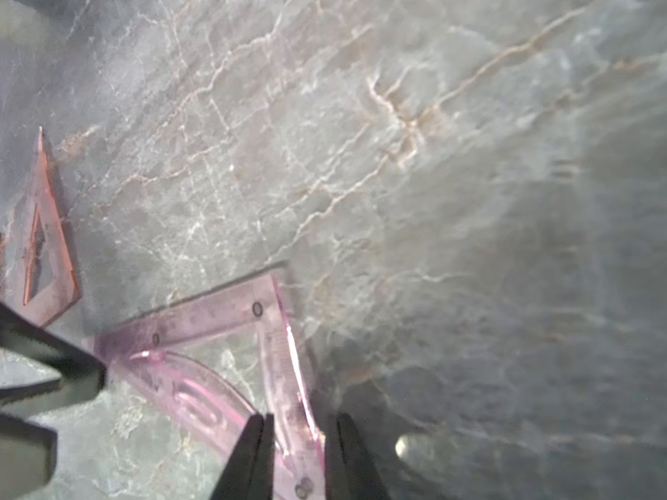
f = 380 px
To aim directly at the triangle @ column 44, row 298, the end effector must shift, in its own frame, down.
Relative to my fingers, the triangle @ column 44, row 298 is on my left.
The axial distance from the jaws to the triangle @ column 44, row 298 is 9.3 centimeters.
